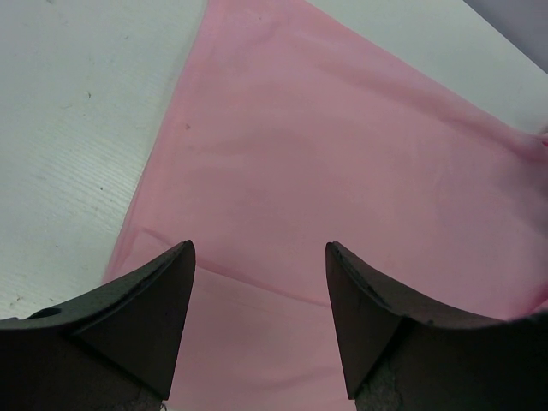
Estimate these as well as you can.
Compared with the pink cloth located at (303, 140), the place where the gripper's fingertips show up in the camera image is lower.
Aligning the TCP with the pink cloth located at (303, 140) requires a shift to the right.
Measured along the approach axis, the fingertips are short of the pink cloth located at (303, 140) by 152 millimetres.
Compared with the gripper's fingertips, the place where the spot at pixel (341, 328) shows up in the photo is lower.
